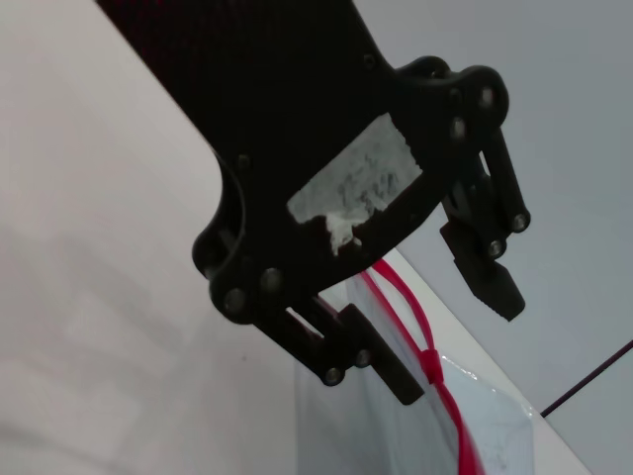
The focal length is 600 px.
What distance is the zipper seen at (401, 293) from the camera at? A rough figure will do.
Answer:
Estimated at 48 cm.
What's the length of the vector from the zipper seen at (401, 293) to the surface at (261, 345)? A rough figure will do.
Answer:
It comes to 15 cm.
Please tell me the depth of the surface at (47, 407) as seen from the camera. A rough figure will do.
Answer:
I'd say 28 cm.
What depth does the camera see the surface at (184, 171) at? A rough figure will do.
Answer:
Maybe 45 cm.
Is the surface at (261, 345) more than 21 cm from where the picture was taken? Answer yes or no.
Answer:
Yes
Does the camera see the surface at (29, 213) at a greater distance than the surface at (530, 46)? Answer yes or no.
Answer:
No
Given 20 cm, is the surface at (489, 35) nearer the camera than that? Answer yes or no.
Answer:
No
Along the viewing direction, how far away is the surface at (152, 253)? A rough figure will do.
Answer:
Estimated at 38 cm.
